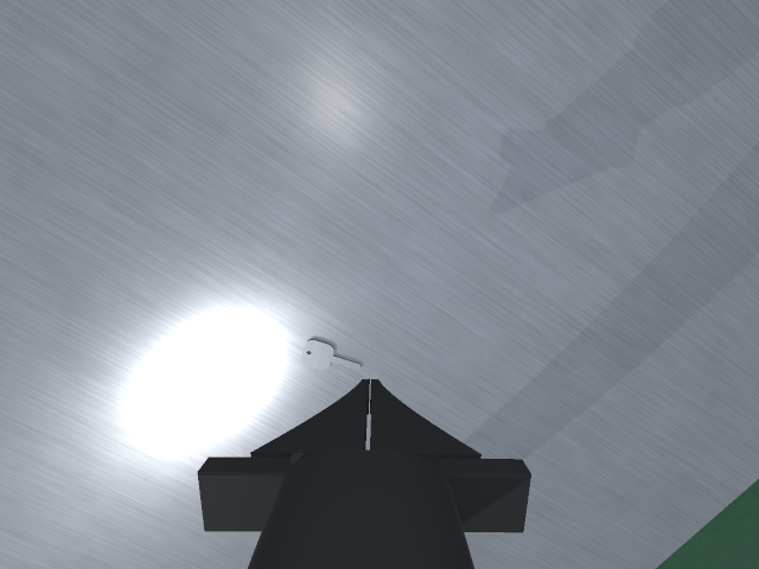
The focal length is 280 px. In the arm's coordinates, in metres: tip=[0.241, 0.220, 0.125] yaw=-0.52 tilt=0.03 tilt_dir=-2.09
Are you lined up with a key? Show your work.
Key: at (324, 356)
Spot straight below the gripper: (373, 308)
Gap right in the image ≈ -0.045 m
Gap up in the image ≈ -0.046 m
Image right, in the arm's axes = (cos(yaw), sin(yaw)) = (cos(-0.52), sin(-0.52)) = (0.868, -0.497)
Image up, in the arm's axes = (-sin(yaw), cos(yaw)) = (0.497, 0.868)
Move = gap right × image right + gap up × image up = -0.045 × (0.868, -0.497) + (-0.046) × (0.497, 0.868) = (-0.062, -0.018) m
New position = tip + move = (0.241, 0.220) + (-0.062, -0.018) = (0.179, 0.202) m
Length of the move = √((-0.062)² + (-0.018)²) = 0.065 m
Lined up (within 0.02 m)? 0.065 ≥ 0.02, so no
